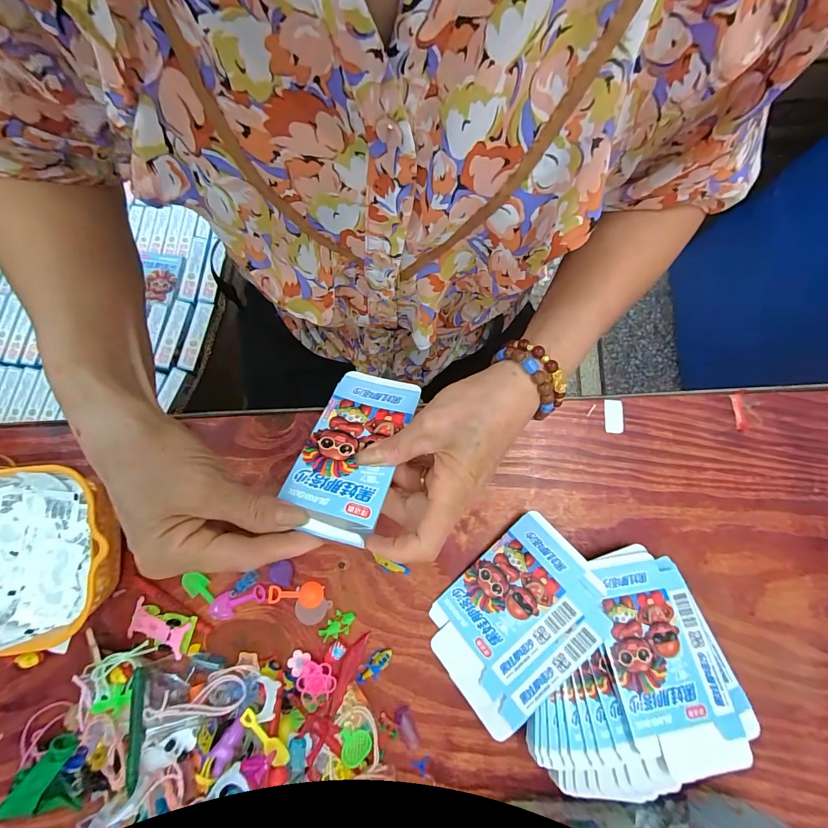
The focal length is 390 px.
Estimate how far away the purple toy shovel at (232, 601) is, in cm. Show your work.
Edges: (208, 614), (265, 588)
Actual size ≈ 5.5 cm
Size in pixels = √((265 − 208)² + (614 − 588)²) = 63 px
Distance = focal length × actual size ÷ size in pixels = 390 × 5.5 ÷ 63 = 34.0 cm
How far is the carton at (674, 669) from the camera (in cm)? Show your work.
Edges: (630, 547), (707, 778)
Actual size ≈ 19.1 cm
Size in pixels = √((707 − 630)² + (778 − 547)²) = 243 px
Distance = focal length × actual size ÷ size in pixels = 390 × 19.1 ÷ 243 = 30.7 cm
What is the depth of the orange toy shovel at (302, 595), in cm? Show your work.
Edges: (267, 589), (324, 596)
Actual size ≈ 5.2 cm
Size in pixels = √((324 − 267)² + (596 − 589)²) = 57 px
Distance = focal length × actual size ÷ size in pixels = 390 × 5.2 ÷ 57 = 35.6 cm
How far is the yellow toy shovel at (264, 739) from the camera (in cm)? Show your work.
Edges: (245, 710), (286, 765)
Actual size ≈ 5.3 cm
Size in pixels = √((286 − 245)² + (765 − 710)²) = 69 px
Distance = focal length × actual size ÷ size in pixels = 390 × 5.3 ÷ 69 = 30.0 cm
